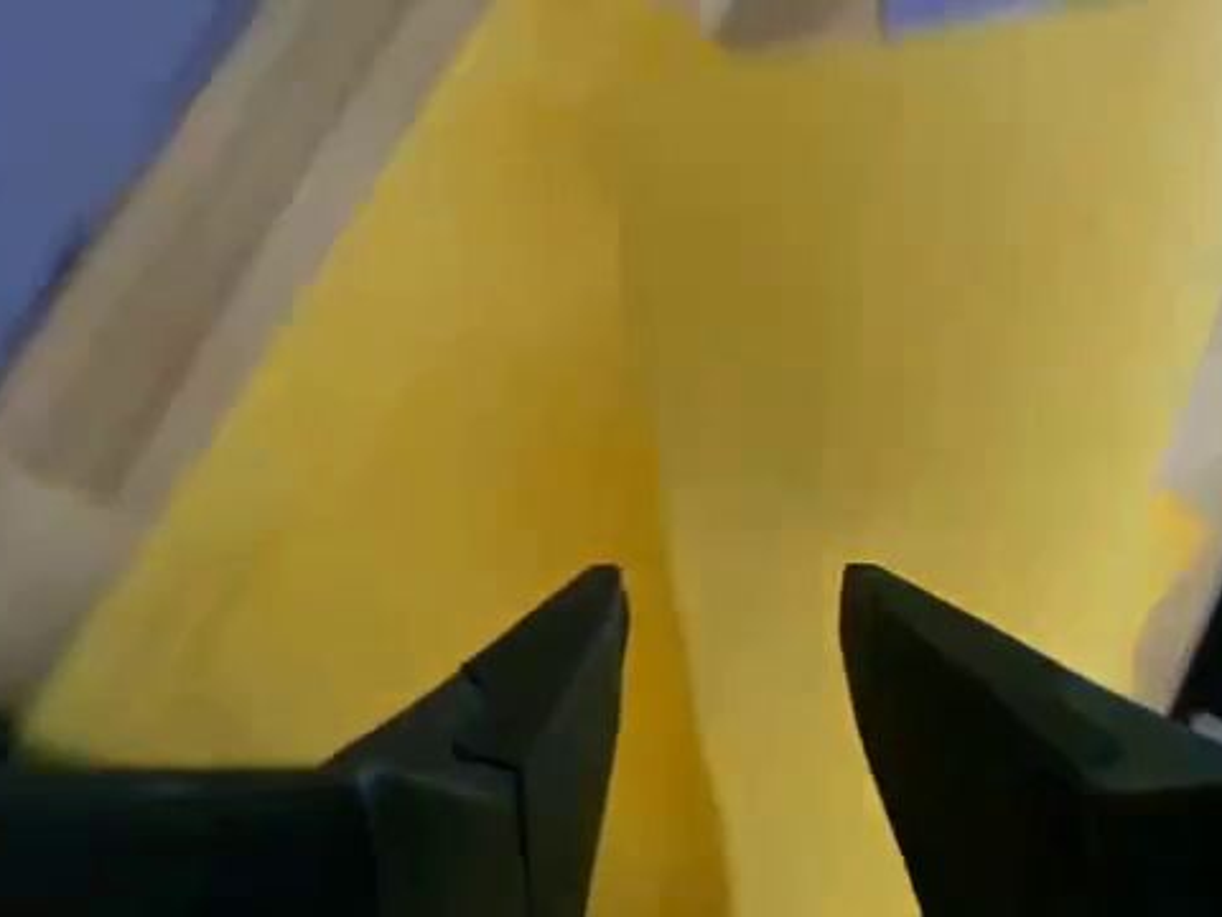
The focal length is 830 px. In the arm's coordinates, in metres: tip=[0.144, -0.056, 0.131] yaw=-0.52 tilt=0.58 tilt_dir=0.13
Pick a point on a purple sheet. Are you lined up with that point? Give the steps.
Purple sheet: at (16, 98)
Where the gripper would land: (488, 535)
Gap right in the image ~ -0.100 m
Gap up in the image ~ 0.094 m
Image right, in the arm's axes = (cos(yaw), sin(yaw)) = (cos(-0.52), sin(-0.52)) = (0.868, -0.497)
Image up, in the arm's axes = (-sin(yaw), cos(yaw)) = (0.497, 0.868)
Move = gap right * image right + gap up * image up = -0.100 * (0.868, -0.497) + 0.094 * (0.497, 0.868) = (-0.040, 0.131) m
Target = tip + move = (0.144, -0.056) + (-0.040, 0.131) = (0.104, 0.075) m
Distance to move = sqrt((-0.040)**2 + 0.131**2) = 0.137 m
Lined up (within 0.02 m)? 0.137 >= 0.02, so no
